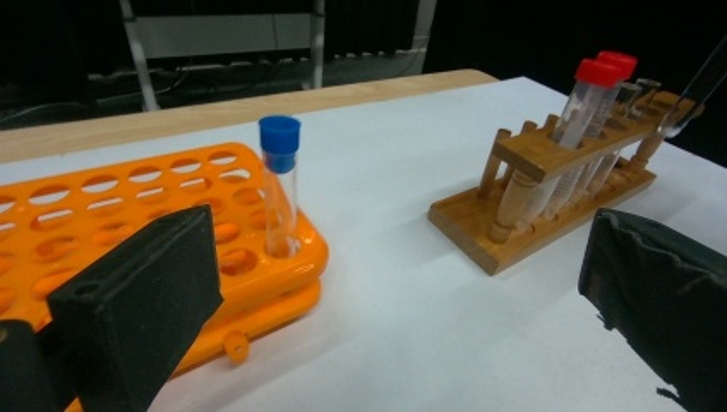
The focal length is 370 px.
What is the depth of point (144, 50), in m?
1.44
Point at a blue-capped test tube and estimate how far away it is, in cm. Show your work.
Pixel: (278, 126)
Edges: (264, 186), (295, 186)
Span in the image = 295 − 264 = 31 px
True span ≈ 1.3 cm
Depth = focal length × true span ÷ span in the image = 370 × 1.3 ÷ 31 = 15.5 cm
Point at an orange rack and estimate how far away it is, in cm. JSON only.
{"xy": [71, 213], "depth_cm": 18.7}
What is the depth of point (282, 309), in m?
0.19
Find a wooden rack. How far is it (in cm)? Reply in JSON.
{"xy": [474, 217], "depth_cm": 27.5}
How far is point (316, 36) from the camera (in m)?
1.68
